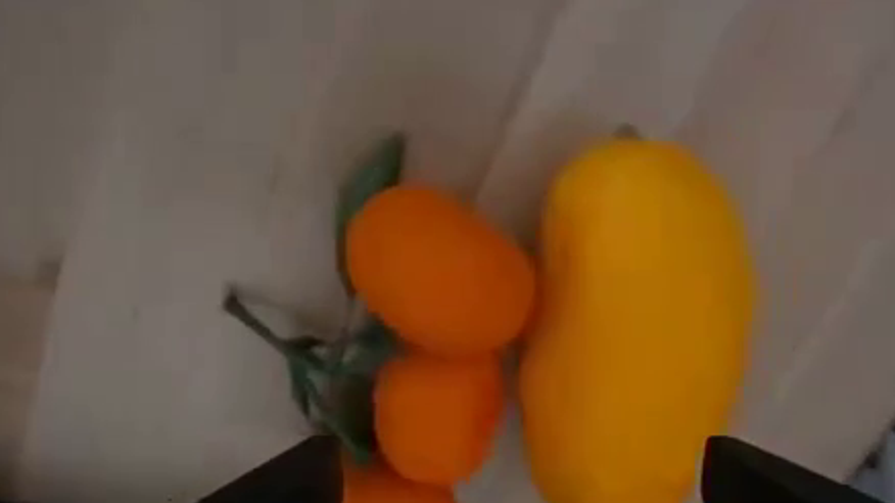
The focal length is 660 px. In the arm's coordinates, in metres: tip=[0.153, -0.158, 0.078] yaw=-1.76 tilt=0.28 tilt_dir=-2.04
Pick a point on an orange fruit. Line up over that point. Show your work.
Orange fruit: at (440, 272)
Where the gripper would land: (455, 345)
Offset right in the picture: about -0.002 m
Offset up in the picture: about 0.017 m
Picture right, in the arm's axes = (cos(yaw), sin(yaw)) = (cos(-1.76), sin(-1.76)) = (-0.188, -0.982)
Picture up, in the arm's axes = (-sin(yaw), cos(yaw)) = (0.982, -0.188)
Move = offset right * picture right + offset up * picture up = -0.002 * (-0.188, -0.982) + 0.017 * (0.982, -0.188) = (0.017, -0.001) m
Goal = tip + move = (0.153, -0.158) + (0.017, -0.001) = (0.170, -0.159) m
Distance to move = sqrt(0.017^2 + (-0.001)^2) = 0.017 m
Lined up before moving (within 0.02 m)? 0.017 < 0.02, so yes
